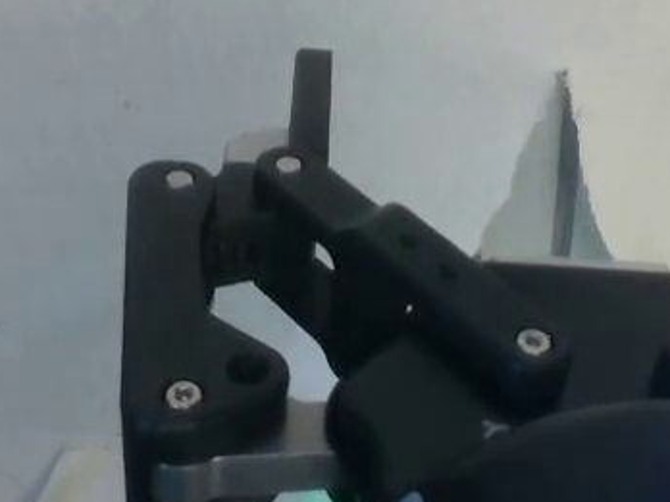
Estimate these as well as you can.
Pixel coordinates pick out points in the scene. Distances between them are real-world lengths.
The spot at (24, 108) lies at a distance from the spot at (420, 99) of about 6 inches.
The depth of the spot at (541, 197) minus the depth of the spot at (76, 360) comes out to -3 inches.
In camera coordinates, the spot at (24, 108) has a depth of 19 inches.
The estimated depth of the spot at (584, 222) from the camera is 19 inches.
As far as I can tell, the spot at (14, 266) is 21 inches from the camera.
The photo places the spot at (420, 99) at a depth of 18 inches.
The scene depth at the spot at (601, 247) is 19 inches.
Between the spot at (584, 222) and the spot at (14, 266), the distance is 10 inches.
